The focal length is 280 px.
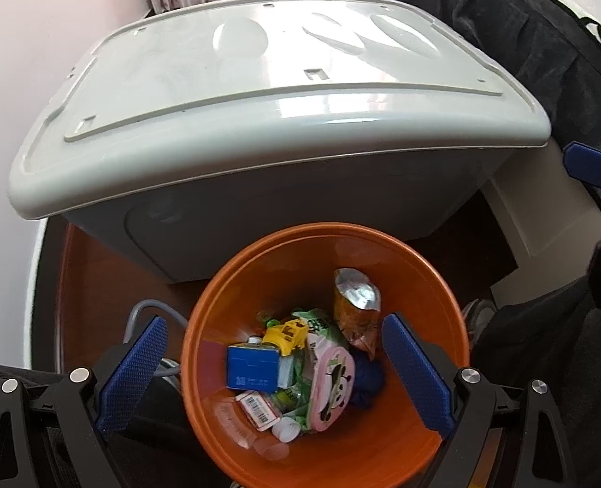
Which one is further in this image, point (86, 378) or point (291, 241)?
point (291, 241)

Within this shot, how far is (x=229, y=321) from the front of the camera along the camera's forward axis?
0.264 m

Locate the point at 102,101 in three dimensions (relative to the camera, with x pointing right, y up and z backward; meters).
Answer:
(-0.207, 0.153, -0.217)

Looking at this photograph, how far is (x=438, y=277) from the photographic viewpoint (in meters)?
0.223

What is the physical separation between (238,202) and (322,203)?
0.305 ft

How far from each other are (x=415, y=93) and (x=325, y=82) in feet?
0.284

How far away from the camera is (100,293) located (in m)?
0.480

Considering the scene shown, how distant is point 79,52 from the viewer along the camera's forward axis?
55.0cm

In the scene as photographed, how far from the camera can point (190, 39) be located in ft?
0.933

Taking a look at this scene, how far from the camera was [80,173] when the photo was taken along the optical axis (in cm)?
16.2

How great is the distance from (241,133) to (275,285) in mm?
163

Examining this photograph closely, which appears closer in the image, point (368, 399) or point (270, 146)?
point (270, 146)

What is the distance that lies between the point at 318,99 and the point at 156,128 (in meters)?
0.131

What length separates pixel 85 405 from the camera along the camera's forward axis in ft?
0.161

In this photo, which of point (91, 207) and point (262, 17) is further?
point (262, 17)

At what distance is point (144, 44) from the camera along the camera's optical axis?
0.948 ft

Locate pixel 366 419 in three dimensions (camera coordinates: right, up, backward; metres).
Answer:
(0.088, -0.221, -0.304)
